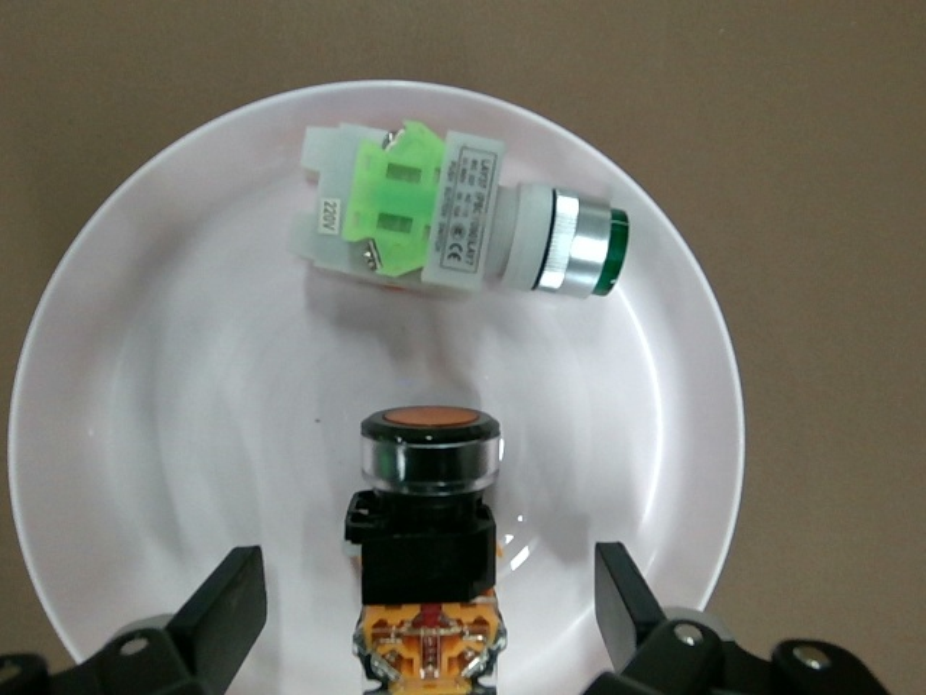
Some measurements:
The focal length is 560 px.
How far apart sideways are the gripper tips and the pink plate located at (161, 436), and in what direction? Use centimetres. Just the number. Count left as positive.
+7.3
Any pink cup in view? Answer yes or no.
No.
